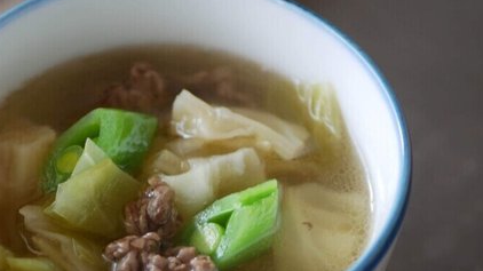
> For a 2 inches opening, is the sliced green vegetable seen at x=108, y=137 narrow enough?
a: No
b: Yes
b
